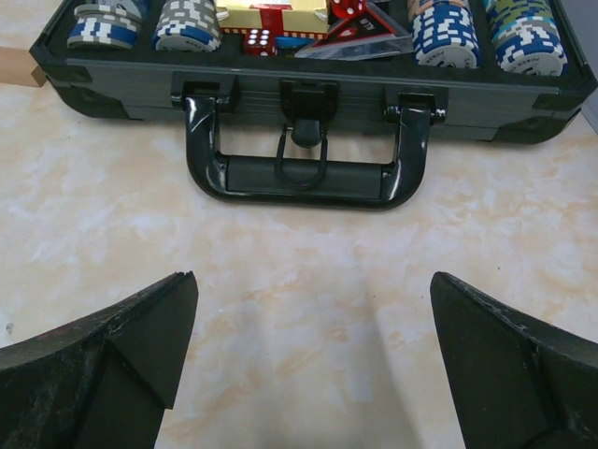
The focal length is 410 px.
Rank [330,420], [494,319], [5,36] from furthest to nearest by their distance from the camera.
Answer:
[5,36], [330,420], [494,319]

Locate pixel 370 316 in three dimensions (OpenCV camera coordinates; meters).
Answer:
(0.038, 0.048, 0.209)

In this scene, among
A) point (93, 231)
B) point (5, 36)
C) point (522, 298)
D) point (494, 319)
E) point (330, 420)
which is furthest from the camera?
point (5, 36)

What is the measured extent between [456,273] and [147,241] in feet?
0.577

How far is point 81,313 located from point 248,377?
0.308 feet

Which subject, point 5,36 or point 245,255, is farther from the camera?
point 5,36

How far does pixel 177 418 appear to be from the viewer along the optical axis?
0.612 ft

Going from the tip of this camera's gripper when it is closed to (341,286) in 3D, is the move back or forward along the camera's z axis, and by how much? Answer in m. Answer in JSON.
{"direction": "forward", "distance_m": 0.070}

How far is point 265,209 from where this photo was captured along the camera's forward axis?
245mm

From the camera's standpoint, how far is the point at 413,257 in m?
0.226

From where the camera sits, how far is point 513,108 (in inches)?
9.23

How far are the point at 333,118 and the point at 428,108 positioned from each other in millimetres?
56

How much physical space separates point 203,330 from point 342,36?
18.7cm

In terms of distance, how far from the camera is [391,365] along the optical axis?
0.196 m

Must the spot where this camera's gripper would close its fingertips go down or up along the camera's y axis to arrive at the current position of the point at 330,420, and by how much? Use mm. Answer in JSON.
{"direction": "down", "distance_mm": 69}

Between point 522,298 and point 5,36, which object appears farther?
point 5,36

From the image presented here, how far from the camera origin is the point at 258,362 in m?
0.199

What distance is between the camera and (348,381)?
7.59 inches

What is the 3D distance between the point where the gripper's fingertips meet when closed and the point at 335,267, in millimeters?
77

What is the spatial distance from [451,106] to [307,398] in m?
0.181

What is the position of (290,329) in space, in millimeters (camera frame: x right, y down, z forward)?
(-4, 54, 207)

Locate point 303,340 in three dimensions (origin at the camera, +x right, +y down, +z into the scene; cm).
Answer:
(0.2, 5.9, 20.4)

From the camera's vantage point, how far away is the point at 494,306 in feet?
0.349

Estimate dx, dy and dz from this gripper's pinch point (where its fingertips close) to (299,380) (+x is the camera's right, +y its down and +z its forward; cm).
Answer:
(-0.4, 5.3, 4.5)

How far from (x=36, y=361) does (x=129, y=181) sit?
20.2 centimetres

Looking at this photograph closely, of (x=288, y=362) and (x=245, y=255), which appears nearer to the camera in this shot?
(x=288, y=362)

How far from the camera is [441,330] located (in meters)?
0.136
